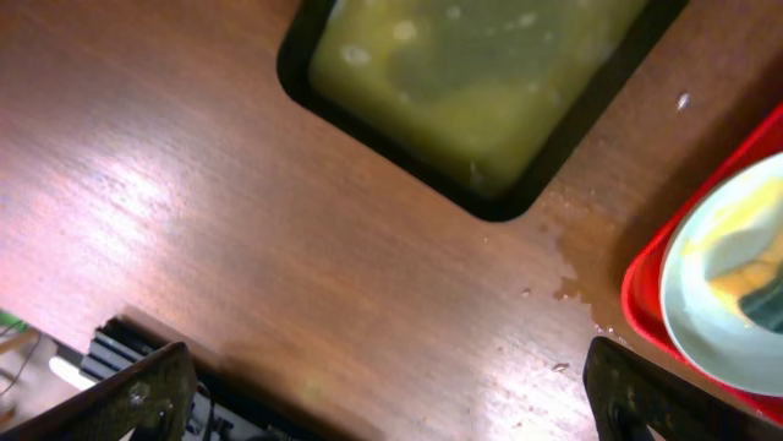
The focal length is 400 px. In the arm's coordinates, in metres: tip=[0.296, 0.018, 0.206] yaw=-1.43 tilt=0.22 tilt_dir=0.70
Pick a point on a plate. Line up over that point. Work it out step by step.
Plate: pixel (729, 347)
Going straight down, the gripper lands at: (425, 191)
Error right in the picture ≈ 0.238 m
Error up in the picture ≈ -0.114 m
Picture right, in the arm's axes = (cos(yaw), sin(yaw)) = (cos(-1.43), sin(-1.43)) = (0.140, -0.990)
Picture up, in the arm's axes = (-sin(yaw), cos(yaw)) = (0.990, 0.140)
Move = error right * picture right + error up * picture up = 0.238 * (0.140, -0.990) + (-0.114) * (0.990, 0.140) = (-0.080, -0.252) m
Goal = tip + move = (0.296, 0.018) + (-0.080, -0.252) = (0.216, -0.234) m
Distance to move = sqrt((-0.080)^2 + (-0.252)^2) = 0.264 m
Lined up before the move (within 0.02 m)? 0.264 >= 0.02, so no
